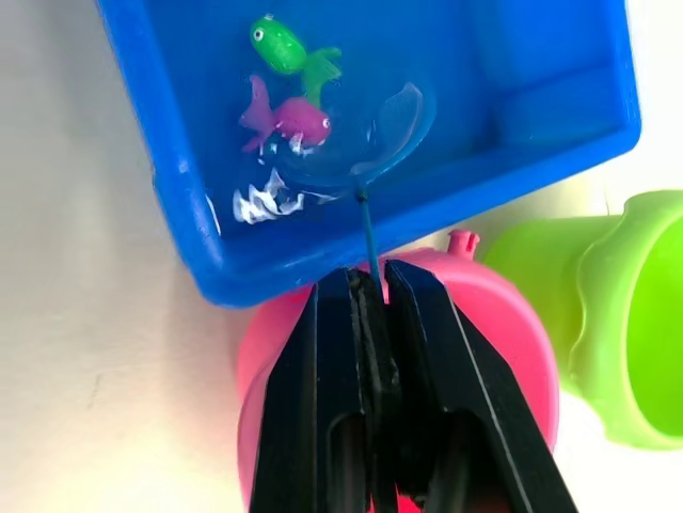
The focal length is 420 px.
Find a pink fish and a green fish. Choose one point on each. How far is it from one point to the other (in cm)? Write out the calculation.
Pink fish: pixel (285, 117), depth ≈ 17.3 cm
Green fish: pixel (285, 48), depth ≈ 16.7 cm
Offset in the image plane ≈ 2.6 cm
Depth offset = 17.3 − 16.7 = 0.6 cm
Distance = √(offset in the image plane² + depth offset²) = √(2.6² + 0.6²) = 2.7 cm
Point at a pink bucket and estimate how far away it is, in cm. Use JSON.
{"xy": [503, 320], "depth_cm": 15.8}
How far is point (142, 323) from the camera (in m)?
0.174
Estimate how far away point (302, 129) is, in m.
0.174
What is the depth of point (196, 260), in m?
0.130
